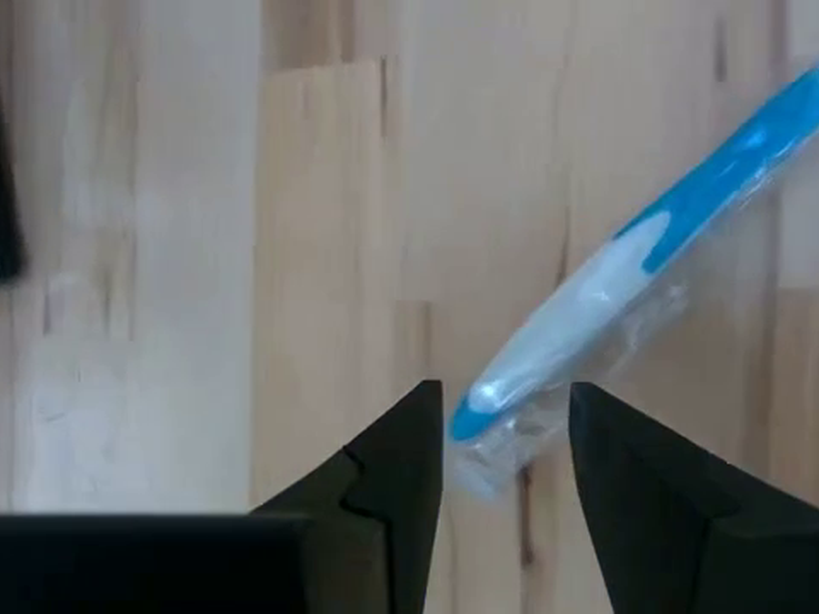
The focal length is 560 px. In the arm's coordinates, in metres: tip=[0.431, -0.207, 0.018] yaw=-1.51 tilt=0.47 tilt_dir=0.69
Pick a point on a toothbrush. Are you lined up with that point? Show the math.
Toothbrush: at (540, 357)
Going straight down, the gripper lands at: (524, 390)
Offset right in the picture ≈ 0.003 m
Offset up in the picture ≈ 0.008 m
Picture right, in the arm's axes = (cos(yaw), sin(yaw)) = (cos(-1.51), sin(-1.51)) = (0.061, -0.998)
Picture up, in the arm's axes = (-sin(yaw), cos(yaw)) = (0.998, 0.061)
Move = offset right × picture right + offset up × picture up = 0.003 × (0.061, -0.998) + 0.008 × (0.998, 0.061) = (0.008, -0.003) m
New position = tip + move = (0.431, -0.207) + (0.008, -0.003) = (0.439, -0.210) m
Distance to move = √(0.008² + (-0.003)²) = 0.009 m
Lined up (within 0.02 m)? 0.009 < 0.02, so yes
